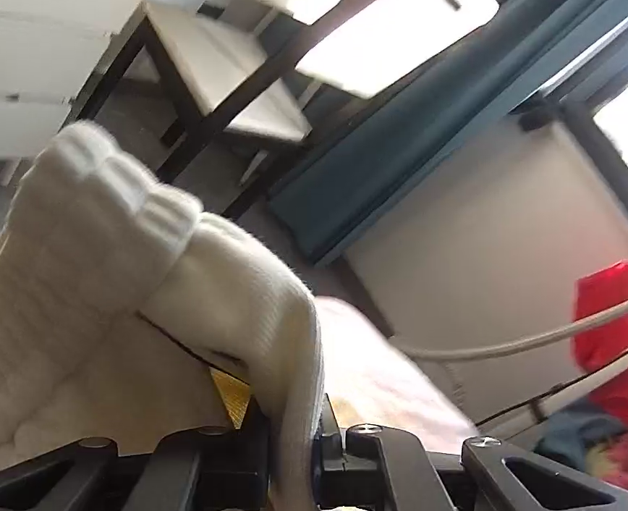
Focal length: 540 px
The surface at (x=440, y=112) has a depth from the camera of 145 cm.
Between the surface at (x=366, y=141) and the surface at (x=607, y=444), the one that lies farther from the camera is the surface at (x=366, y=141).
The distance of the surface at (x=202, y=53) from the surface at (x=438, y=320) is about 102 cm.
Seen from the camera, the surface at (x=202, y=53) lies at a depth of 115 cm.
